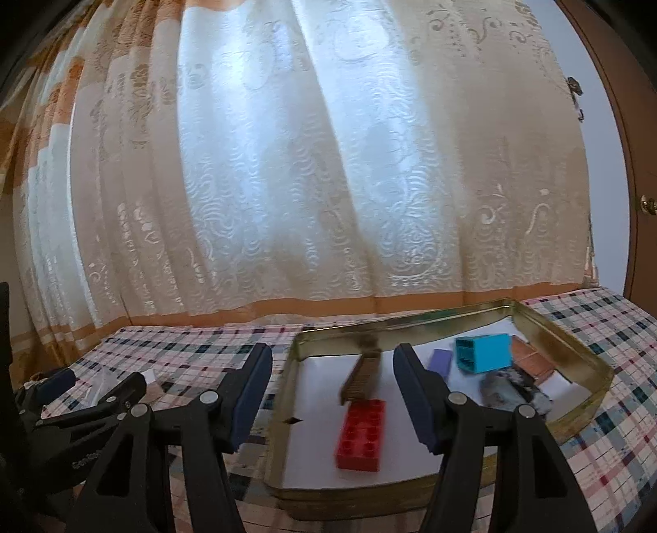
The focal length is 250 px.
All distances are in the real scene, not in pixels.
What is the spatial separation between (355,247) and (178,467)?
0.358 meters

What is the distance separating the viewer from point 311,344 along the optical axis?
0.289 metres

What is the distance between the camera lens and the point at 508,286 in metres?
0.358

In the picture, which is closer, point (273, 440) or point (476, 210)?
point (273, 440)

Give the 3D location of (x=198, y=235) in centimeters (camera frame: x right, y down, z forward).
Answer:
(-22.7, -7.9, 38.2)

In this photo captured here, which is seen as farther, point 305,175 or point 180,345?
point 180,345

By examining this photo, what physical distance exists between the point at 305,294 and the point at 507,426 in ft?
1.233

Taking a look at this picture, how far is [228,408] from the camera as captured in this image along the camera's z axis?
69 mm

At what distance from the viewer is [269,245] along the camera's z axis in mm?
418

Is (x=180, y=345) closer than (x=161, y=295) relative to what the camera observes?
Yes

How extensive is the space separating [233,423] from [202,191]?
0.392 meters

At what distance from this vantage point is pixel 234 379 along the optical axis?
0.278ft

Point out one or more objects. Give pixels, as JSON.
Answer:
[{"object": "gold tin", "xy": [575, 352]}]

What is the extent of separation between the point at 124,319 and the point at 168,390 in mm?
401

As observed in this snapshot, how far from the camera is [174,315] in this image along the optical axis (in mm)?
464

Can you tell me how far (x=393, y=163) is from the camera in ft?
1.049

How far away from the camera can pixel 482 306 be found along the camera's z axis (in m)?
0.285

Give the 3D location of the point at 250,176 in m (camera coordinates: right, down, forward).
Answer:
(-0.139, -0.181, 0.391)
